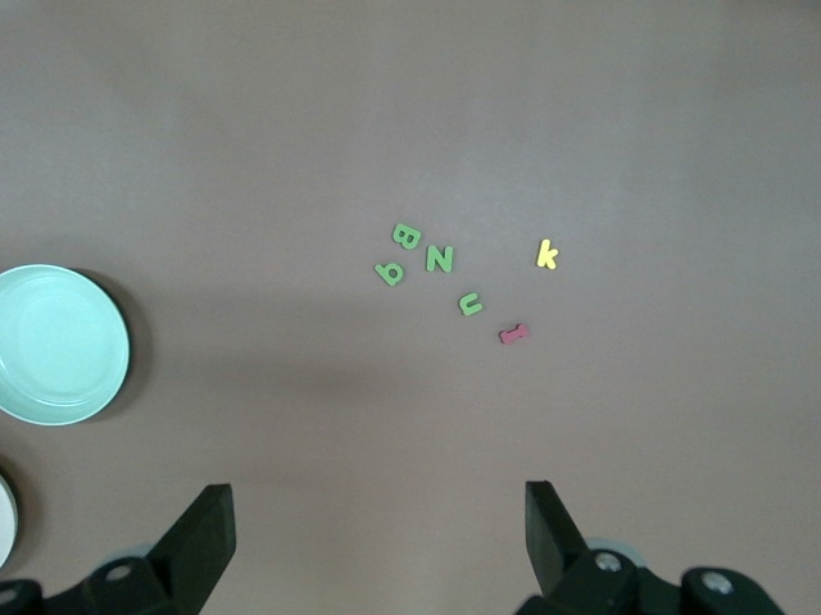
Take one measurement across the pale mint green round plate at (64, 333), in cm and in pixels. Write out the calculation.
Actual size ≈ 19.4 cm
Opposite edges: (64, 268), (64, 424)
Apparent size = 424 − 268 = 156 px
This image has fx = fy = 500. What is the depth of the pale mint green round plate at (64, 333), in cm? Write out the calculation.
Distance from the camera = focal length × actual size ÷ apparent size = 500 × 19.4 ÷ 156 = 62.2 cm
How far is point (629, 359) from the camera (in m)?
0.620
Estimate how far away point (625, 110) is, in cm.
58.4
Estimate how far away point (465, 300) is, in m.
0.611
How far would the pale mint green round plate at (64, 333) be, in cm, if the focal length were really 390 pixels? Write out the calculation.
Distance from the camera = focal length × actual size ÷ apparent size = 390 × 19.4 ÷ 156 = 48.5 cm
